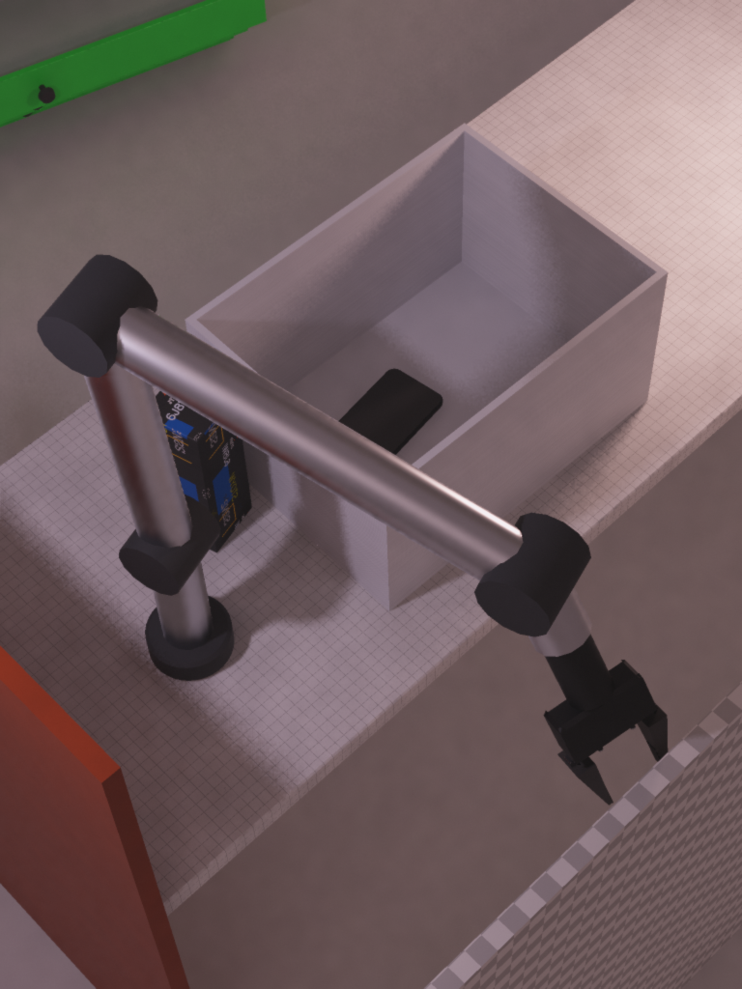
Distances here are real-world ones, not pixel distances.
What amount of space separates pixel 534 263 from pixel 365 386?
0.776ft

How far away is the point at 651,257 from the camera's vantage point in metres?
2.233

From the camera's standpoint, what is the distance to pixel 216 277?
3.073 m

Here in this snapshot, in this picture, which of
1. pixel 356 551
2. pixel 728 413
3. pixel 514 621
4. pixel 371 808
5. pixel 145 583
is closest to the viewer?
pixel 514 621

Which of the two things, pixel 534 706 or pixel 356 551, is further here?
pixel 534 706

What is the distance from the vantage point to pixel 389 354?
215.7 cm

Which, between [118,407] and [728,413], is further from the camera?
[728,413]

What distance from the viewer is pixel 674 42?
2437 millimetres

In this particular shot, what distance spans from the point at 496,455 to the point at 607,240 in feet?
0.864

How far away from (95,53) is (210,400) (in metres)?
1.663

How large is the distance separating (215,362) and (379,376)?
651mm

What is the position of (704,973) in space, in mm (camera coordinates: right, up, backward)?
(428, -614, -2399)

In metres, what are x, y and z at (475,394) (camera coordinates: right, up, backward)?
(0.119, 0.113, -2.122)

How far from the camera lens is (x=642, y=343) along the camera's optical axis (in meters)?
2.003

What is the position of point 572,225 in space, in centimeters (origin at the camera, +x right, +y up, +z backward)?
(21.5, 28.8, -200.2)

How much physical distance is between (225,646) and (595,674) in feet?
1.594

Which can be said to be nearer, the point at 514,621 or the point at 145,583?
the point at 514,621

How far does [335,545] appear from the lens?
197.3 cm

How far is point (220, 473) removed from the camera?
1.930m

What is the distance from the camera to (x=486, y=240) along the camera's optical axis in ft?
7.082

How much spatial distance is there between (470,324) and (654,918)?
2.309 feet

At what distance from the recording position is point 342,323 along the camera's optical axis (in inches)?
83.69

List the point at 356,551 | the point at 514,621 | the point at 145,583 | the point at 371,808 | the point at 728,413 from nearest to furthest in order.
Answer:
1. the point at 514,621
2. the point at 145,583
3. the point at 356,551
4. the point at 728,413
5. the point at 371,808
